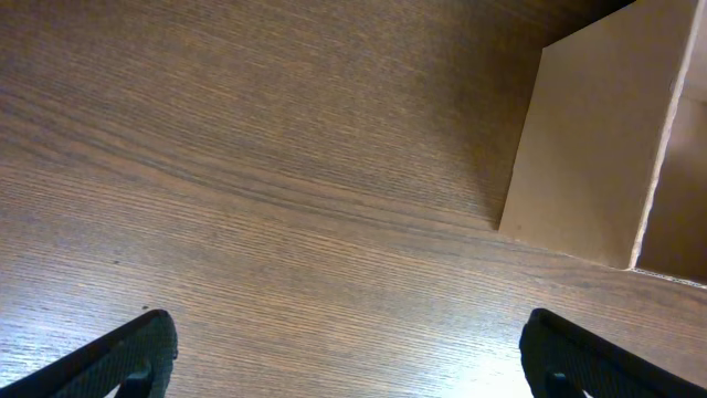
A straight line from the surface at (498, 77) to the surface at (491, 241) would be 11.4 cm long.
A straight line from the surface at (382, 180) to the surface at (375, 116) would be 4.2 cm long.
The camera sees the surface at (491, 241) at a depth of 25.4 cm.
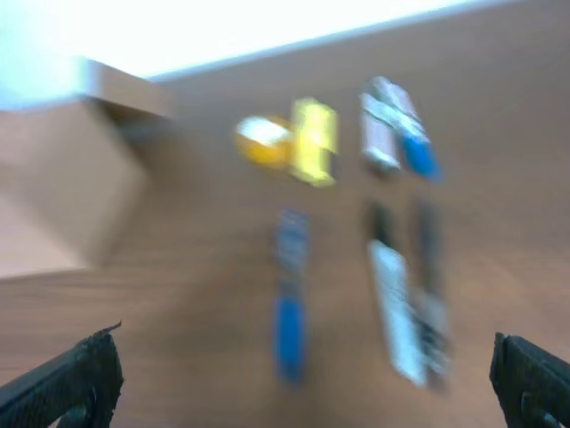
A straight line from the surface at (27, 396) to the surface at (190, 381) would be 20.8 cm long.
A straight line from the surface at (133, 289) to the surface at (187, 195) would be 11.3 cm long.
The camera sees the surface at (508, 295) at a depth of 22.9 cm.
